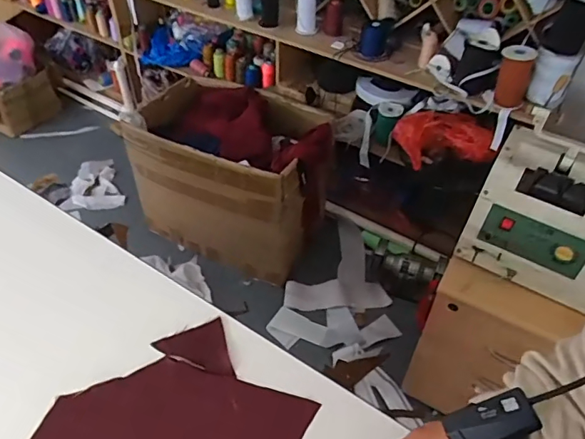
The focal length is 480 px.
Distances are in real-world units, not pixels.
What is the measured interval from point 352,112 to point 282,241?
585 mm

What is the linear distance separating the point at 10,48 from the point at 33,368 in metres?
2.19

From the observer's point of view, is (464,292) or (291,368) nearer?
(291,368)

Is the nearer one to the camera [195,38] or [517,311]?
[517,311]

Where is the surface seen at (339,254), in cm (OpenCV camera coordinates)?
(18.5, 14.0, 188.7)

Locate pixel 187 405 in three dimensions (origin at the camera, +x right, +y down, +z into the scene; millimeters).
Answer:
(-122, 216, 554)

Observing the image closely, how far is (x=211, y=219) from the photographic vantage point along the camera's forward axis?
1.70m

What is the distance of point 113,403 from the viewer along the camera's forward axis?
1.832 ft

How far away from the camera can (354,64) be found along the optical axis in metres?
1.65

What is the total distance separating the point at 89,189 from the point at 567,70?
1.87 m

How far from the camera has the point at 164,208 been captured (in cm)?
178.7

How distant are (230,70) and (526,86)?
1.16m

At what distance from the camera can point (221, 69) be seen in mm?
2063

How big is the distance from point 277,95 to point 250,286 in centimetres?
72.4

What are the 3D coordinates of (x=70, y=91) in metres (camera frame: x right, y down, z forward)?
(-1.212, -0.699, 2.596)

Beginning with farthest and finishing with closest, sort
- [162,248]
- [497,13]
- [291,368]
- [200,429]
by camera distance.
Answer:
[162,248] > [497,13] > [291,368] > [200,429]

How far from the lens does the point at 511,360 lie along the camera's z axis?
110.6 cm

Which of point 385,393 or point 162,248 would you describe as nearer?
point 385,393

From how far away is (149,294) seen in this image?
669 mm

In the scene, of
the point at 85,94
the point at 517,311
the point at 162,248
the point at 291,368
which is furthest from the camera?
the point at 85,94

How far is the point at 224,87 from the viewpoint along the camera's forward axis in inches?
74.28

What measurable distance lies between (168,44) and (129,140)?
2.494 feet

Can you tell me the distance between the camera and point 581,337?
0.43 m
